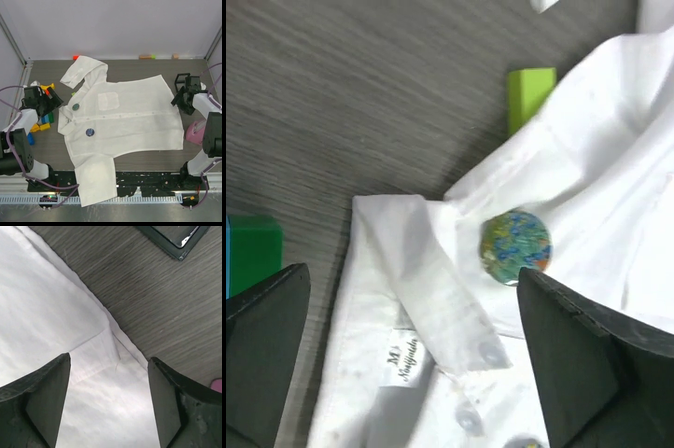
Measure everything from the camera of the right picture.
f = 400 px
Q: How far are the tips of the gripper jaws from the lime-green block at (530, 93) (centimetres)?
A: It's 14 cm.
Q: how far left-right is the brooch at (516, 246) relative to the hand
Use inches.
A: Should be 2 in to the right.
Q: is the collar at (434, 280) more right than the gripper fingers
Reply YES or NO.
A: YES
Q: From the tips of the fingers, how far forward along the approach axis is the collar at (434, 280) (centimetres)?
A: 3 cm or so.
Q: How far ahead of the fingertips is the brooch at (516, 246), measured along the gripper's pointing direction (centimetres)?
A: Approx. 5 cm.
